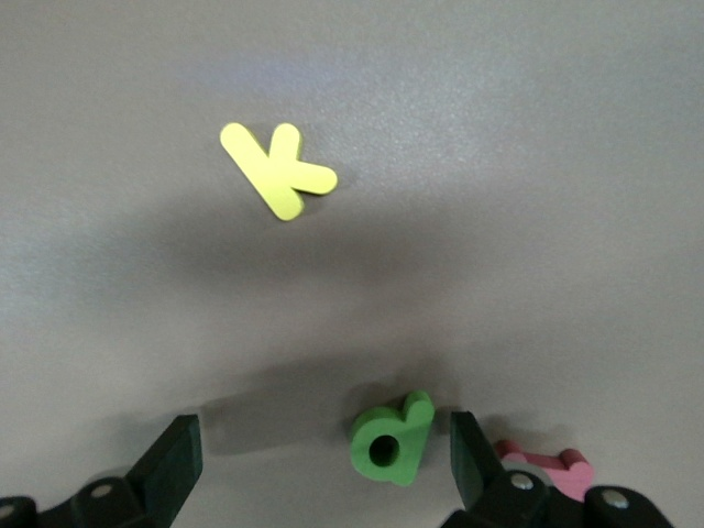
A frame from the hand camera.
vertical offset of the pink letter at x=545, y=468 from the tool axis in the gripper's frame (cm)?
0.7cm down
In 3D, how far are the fingertips from the green letter at x=393, y=441 (cm)?
approx. 2.9cm
Sideways, where's the pink letter at x=545, y=468 compared to the fingertips (cm)?
7.5cm to the right
Along the viewing direction, how far away is the pink letter at x=545, y=468 (cm)?
approx. 14.4cm
